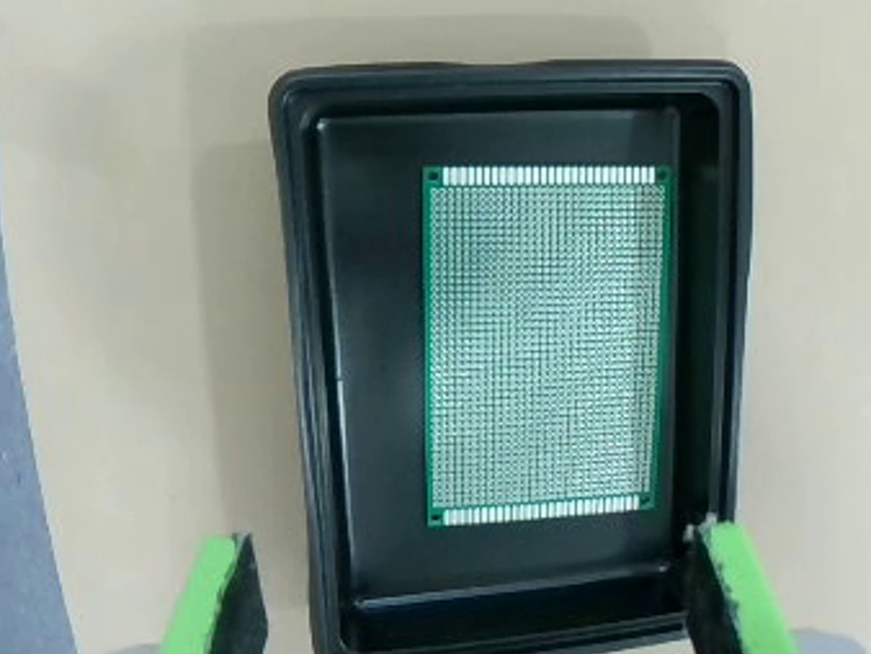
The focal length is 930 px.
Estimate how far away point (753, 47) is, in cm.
29.3
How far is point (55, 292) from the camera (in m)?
0.272
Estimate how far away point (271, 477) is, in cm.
29.5
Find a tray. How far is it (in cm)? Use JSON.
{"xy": [307, 420], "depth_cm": 26.1}
